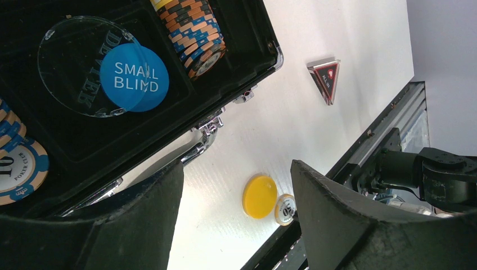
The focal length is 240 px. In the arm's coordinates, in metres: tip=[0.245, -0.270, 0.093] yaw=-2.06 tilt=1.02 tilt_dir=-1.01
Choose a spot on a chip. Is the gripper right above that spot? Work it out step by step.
Chip: pixel (25, 163)
Where the gripper would land: (178, 152)
Offset right in the image ≈ -0.102 m
Offset up in the image ≈ 0.004 m
Image right, in the arm's axes = (cos(yaw), sin(yaw)) = (cos(-2.06), sin(-2.06)) = (-0.470, -0.883)
Image up, in the arm's axes = (-sin(yaw), cos(yaw)) = (0.883, -0.470)
Move = offset right × image right + offset up × image up = -0.102 × (-0.470, -0.883) + 0.004 × (0.883, -0.470) = (0.051, 0.088) m
Target = tip + move = (0.245, -0.270) + (0.051, 0.088) = (0.296, -0.182) m
Length of the move = √(0.051² + 0.088²) = 0.102 m
Lined up (within 0.02 m)? 0.102 ≥ 0.02, so no
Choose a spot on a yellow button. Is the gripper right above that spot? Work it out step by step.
Yellow button: pixel (259, 199)
Where the gripper would land: (178, 152)
Offset right in the image ≈ 0.095 m
Offset up in the image ≈ -0.062 m
Image right, in the arm's axes = (cos(yaw), sin(yaw)) = (cos(-2.06), sin(-2.06)) = (-0.470, -0.883)
Image up, in the arm's axes = (-sin(yaw), cos(yaw)) = (0.883, -0.470)
Move = offset right × image right + offset up × image up = 0.095 × (-0.470, -0.883) + (-0.062) × (0.883, -0.470) = (-0.099, -0.055) m
Target = tip + move = (0.245, -0.270) + (-0.099, -0.055) = (0.146, -0.325) m
Length of the move = √((-0.099)² + (-0.055)²) = 0.113 m
Lined up (within 0.02 m)? 0.113 ≥ 0.02, so no
